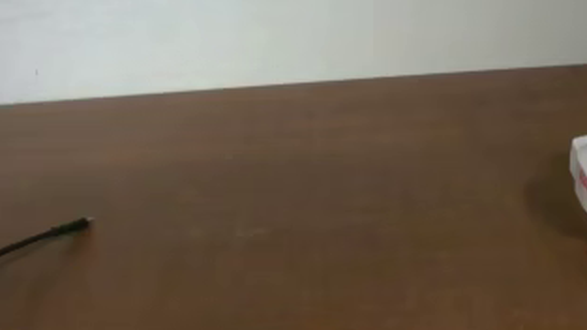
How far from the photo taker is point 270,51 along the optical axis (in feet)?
2.017

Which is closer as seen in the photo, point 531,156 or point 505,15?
point 531,156

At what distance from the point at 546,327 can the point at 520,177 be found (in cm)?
14.7

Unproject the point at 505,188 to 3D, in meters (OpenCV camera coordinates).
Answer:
(0.151, 0.016, 0.423)

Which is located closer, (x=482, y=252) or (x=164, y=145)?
(x=482, y=252)

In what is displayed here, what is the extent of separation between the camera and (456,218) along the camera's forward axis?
0.401 m

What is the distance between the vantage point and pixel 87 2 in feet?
1.992

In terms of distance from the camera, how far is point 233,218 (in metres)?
0.435

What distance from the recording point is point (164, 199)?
0.467 metres

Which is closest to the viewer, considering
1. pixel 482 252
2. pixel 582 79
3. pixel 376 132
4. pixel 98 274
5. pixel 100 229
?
pixel 482 252

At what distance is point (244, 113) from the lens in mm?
582

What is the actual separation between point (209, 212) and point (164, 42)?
24.7cm

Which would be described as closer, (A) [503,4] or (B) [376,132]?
(B) [376,132]

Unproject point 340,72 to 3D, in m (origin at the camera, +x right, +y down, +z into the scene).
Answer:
(0.049, -0.095, 0.618)

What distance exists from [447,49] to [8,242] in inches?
16.55

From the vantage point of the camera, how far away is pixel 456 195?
16.62 inches

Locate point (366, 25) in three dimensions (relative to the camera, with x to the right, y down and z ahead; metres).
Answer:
(0.072, -0.137, 0.591)

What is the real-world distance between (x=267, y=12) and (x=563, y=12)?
0.938ft

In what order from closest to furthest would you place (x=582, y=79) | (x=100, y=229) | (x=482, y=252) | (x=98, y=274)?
(x=482, y=252)
(x=98, y=274)
(x=100, y=229)
(x=582, y=79)

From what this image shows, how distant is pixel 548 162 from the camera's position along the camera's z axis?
0.445m

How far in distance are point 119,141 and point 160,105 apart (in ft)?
0.248

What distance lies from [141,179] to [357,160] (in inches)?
6.85

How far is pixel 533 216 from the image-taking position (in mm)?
392
